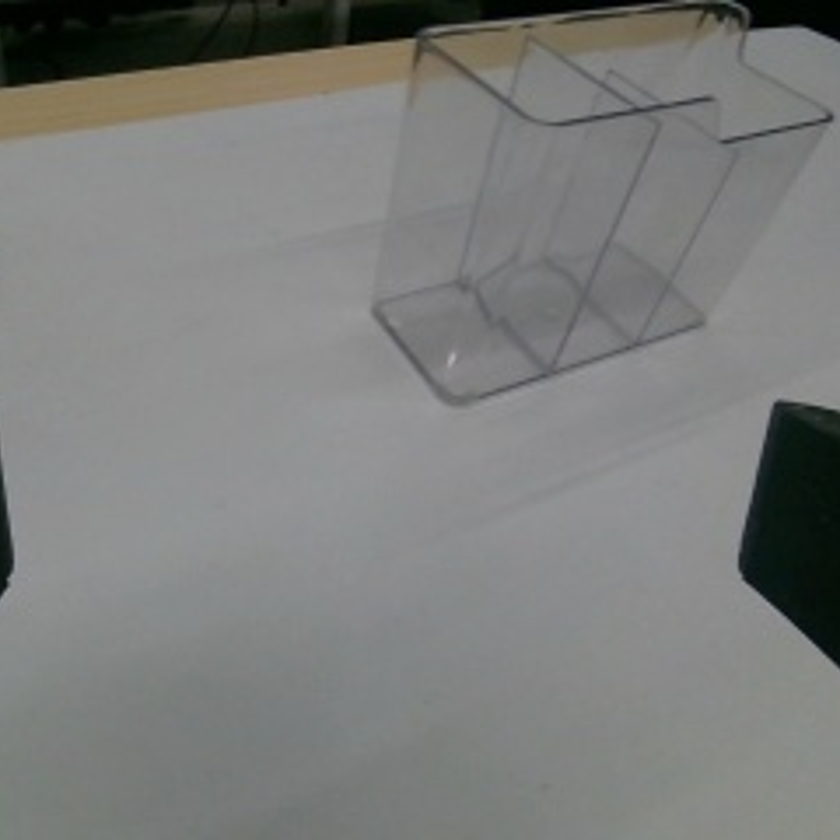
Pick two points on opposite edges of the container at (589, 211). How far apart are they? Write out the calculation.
Real size ~ 13.4 cm
Opposite edges: (390, 222), (794, 178)
Apparent size = sqrt((794 - 390)**2 + (222 - 178)**2) = 406 px
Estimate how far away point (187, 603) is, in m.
0.202
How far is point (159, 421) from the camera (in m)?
0.244
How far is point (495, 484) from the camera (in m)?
0.238
